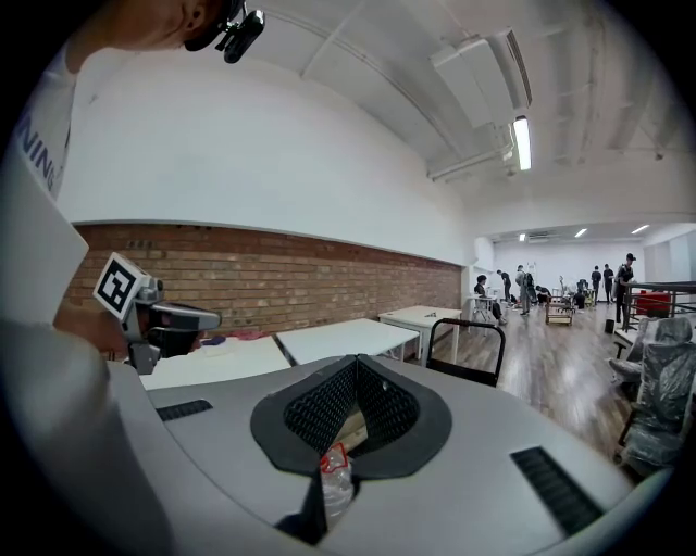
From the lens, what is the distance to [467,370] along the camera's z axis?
0.859 meters

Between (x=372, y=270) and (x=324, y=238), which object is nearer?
(x=324, y=238)

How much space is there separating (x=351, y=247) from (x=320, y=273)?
0.395 metres

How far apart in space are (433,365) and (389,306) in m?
0.813

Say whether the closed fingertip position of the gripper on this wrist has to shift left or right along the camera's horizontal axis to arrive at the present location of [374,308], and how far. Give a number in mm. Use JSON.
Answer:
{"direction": "right", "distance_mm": 223}

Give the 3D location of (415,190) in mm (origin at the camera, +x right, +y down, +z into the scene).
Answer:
(835, -1147, 1966)

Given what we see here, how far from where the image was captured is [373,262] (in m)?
1.634

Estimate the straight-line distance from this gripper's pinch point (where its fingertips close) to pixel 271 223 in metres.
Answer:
1.019

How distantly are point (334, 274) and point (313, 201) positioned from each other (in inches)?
23.26

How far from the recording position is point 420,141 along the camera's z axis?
1920 mm

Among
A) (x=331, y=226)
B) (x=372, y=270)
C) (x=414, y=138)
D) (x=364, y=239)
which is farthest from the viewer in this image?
(x=414, y=138)

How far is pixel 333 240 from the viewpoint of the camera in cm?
127.0

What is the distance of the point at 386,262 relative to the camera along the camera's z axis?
69.14 inches

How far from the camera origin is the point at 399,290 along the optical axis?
1896 millimetres

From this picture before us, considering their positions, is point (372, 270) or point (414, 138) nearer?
point (372, 270)

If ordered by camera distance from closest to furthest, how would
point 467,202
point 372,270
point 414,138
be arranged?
point 372,270 < point 414,138 < point 467,202

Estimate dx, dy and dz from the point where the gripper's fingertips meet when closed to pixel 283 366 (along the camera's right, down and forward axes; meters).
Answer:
(-0.290, 0.330, 0.507)

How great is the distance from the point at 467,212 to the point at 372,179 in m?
3.068

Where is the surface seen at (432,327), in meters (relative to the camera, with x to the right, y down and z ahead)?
(0.584, 0.379, 1.117)

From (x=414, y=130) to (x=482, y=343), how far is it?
350.7 centimetres

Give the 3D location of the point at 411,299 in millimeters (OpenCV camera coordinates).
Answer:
(756, 297, 2048)

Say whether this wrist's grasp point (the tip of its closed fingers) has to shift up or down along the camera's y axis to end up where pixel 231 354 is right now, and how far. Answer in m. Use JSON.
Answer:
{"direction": "down", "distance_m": 0.323}

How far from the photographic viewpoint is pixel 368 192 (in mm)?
1418

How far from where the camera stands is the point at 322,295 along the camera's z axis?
1.277m

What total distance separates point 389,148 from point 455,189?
2.354m

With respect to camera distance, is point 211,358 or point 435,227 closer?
point 211,358

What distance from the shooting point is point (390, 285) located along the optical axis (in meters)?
1.791
